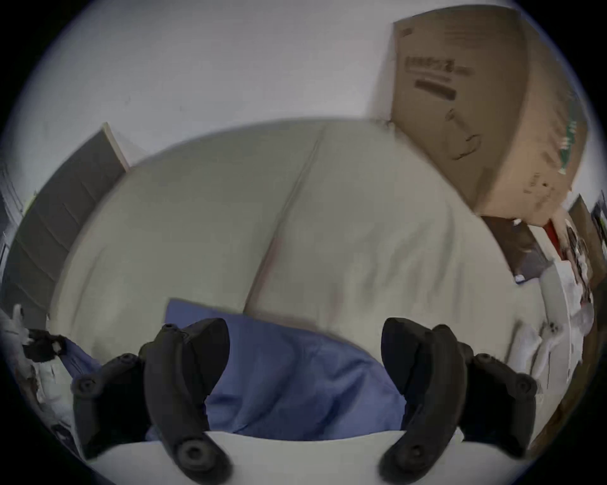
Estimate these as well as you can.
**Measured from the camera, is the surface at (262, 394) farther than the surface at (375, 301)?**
No

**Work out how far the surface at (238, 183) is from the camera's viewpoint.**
The surface at (238, 183) sits about 12.5 inches away.

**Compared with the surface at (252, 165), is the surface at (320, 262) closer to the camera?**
Yes

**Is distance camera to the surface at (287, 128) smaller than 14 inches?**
No

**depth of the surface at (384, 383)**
Looks like 4.8 inches.

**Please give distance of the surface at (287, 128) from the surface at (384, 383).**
Straight line: 24.5 inches.

